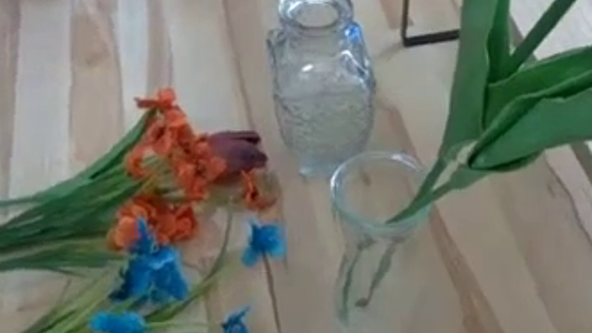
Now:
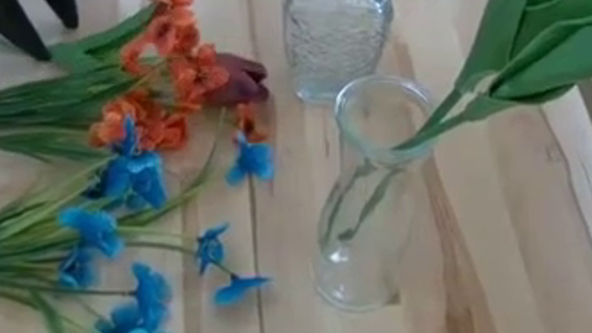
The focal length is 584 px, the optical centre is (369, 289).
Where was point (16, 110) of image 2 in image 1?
[42, 227]
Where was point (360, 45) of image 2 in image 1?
[351, 119]
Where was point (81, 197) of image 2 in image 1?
[108, 300]
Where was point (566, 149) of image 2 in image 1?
[566, 182]
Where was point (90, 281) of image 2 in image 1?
out of view
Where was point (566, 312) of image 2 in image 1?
out of view
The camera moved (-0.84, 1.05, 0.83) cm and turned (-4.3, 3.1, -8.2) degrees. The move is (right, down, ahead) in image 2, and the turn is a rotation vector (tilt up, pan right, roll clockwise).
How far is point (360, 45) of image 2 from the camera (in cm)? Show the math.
In image 1: (351, 119)
Lens distortion: small
Without the rotation = (351, 119) rotated by (4.3, -3.1, 8.2) degrees = (347, 67)
Shift in y = 67 − 45 = 22 px
Pixels from centre = 67 − 289 = -222 px
Depth = (focal length × move down − pixels from centre × move ahead) ÷ shift = (584 × 1.05 − (-222) × 0.83) ÷ 22 = (613.2 − (-184.26)) ÷ 22 = 797.46 ÷ 22 = 36.2 cm
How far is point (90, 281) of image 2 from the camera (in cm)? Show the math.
In image 1: out of view, so can't triangulate
Depth ≈ 33.8 cm
